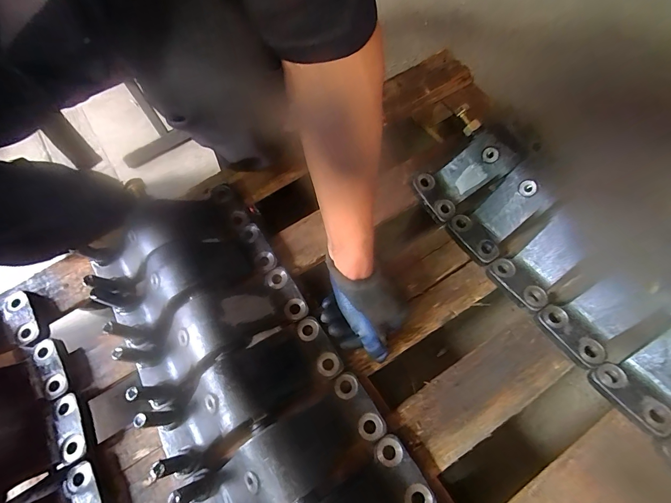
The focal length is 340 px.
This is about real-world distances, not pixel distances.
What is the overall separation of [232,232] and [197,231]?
0.162ft

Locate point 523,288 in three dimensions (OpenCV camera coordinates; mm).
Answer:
(248, 49, 447)

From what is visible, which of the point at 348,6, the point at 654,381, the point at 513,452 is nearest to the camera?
the point at 348,6

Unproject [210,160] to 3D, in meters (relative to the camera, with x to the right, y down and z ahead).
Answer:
(-0.268, -0.194, 0.725)

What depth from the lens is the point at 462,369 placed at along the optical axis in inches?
16.70

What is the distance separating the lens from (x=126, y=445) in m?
0.41

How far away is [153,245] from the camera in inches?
17.05

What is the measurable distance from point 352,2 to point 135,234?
37.3 centimetres

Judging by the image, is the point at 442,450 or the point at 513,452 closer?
the point at 442,450

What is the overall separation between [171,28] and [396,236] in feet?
1.54

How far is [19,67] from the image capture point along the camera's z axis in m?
0.38

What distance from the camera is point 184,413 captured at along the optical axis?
40.2cm

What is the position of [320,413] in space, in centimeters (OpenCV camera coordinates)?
(-1.8, 19.2, 40.0)

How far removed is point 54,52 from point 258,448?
0.47 meters

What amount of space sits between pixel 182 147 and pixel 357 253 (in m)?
0.56

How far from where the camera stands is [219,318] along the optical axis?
1.281 feet

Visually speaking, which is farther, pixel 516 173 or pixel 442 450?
pixel 516 173

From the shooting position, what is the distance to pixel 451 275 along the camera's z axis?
0.48 meters

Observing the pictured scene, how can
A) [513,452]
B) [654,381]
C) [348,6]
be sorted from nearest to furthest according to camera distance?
1. [348,6]
2. [654,381]
3. [513,452]

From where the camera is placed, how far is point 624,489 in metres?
0.36

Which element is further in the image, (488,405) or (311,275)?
(311,275)

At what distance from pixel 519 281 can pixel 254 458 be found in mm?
380

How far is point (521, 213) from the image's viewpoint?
458 mm
